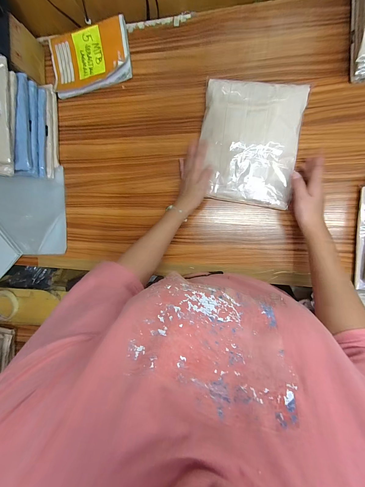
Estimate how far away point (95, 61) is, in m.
0.520
